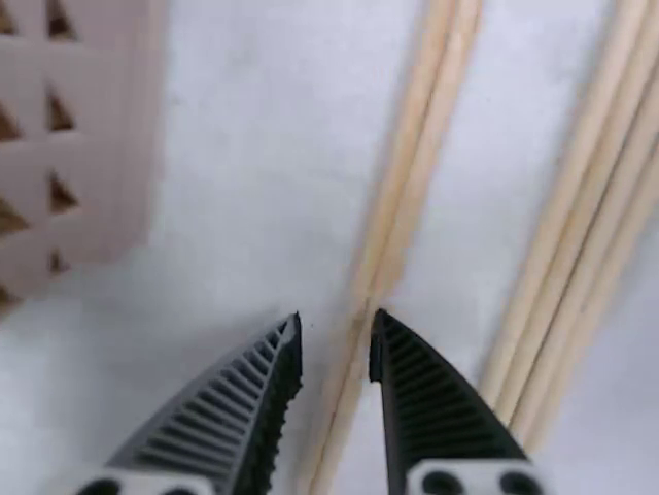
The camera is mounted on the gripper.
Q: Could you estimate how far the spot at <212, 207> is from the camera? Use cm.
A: I'd estimate 13.1 centimeters.
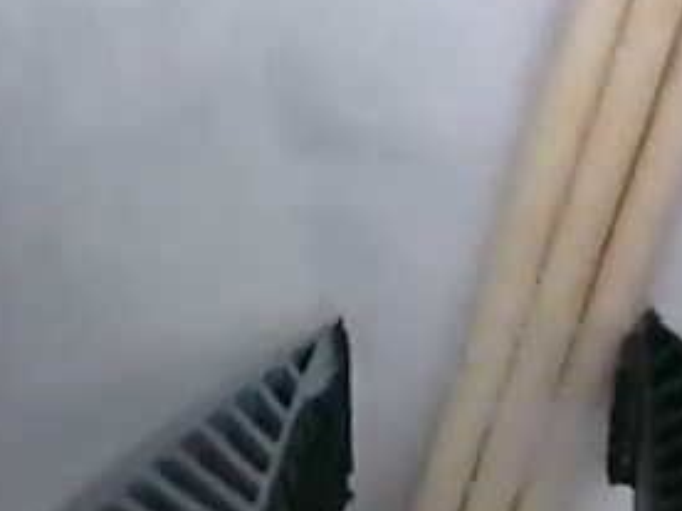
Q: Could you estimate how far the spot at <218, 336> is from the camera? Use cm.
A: I'd estimate 14.0 centimeters.
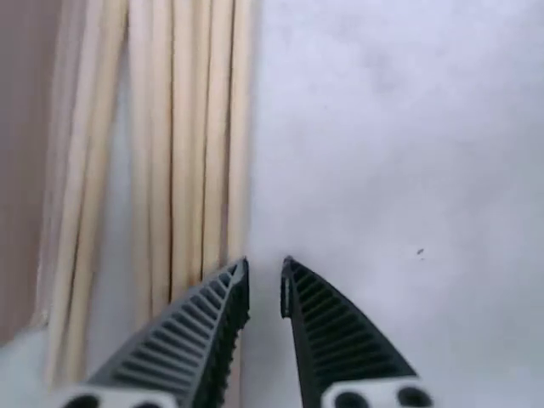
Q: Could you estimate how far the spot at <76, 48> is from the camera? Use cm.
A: I'd estimate 11.7 centimeters.
